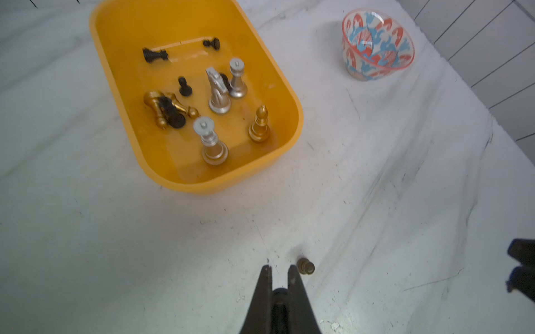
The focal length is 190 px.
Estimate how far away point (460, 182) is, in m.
0.29
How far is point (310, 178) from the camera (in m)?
0.24
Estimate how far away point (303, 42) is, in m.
0.32
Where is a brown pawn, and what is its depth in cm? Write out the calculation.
Location: (259, 129)
Endpoints: (256, 109), (260, 142)
Apparent span = √((260 − 256)² + (142 − 109)²) = 33 px
Real span ≈ 4.1 cm
Depth = focal length × real span / apparent span = 190 × 4.1 / 33 = 23.6 cm
